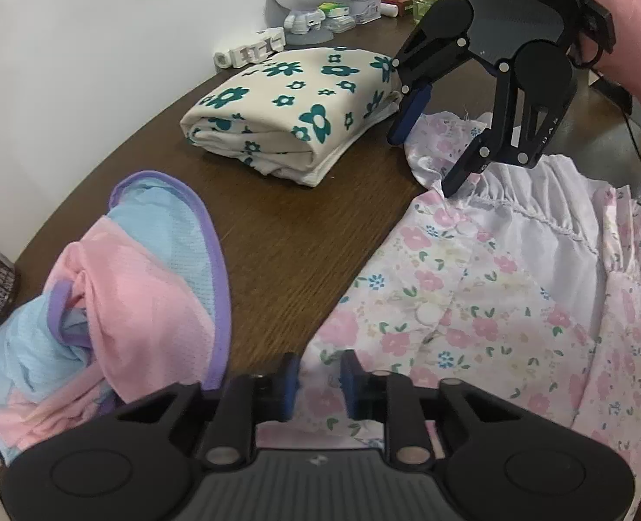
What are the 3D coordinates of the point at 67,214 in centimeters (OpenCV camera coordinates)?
(-25.3, -5.2, 24.9)

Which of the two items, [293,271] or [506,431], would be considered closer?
[506,431]

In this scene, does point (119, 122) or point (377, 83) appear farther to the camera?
point (119, 122)

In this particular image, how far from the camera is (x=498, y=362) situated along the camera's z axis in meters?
0.15

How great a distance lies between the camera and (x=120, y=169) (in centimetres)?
27.2

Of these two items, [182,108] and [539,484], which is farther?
[182,108]

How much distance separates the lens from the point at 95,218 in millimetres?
239

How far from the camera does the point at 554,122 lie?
14.0 centimetres

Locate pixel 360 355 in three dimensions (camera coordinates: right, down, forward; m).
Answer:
(0.020, 0.048, 0.158)

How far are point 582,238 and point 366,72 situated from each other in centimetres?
22.4

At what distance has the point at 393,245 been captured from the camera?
18.8 centimetres

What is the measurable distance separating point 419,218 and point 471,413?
14.5 cm

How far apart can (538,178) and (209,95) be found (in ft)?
0.94

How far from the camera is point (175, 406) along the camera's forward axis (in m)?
0.08

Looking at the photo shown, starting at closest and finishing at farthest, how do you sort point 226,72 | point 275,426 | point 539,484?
point 539,484 < point 275,426 < point 226,72

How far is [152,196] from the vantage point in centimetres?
22.1

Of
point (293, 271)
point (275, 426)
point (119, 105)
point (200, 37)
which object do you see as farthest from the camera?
point (200, 37)

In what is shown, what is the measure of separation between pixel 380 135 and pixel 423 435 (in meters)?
0.26

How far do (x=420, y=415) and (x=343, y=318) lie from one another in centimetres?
9.2

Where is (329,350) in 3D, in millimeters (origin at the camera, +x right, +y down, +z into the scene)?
(5, 45, 158)

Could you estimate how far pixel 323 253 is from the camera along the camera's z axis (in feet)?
0.67

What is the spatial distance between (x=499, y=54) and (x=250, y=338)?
23.9cm

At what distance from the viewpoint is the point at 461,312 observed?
0.571 ft
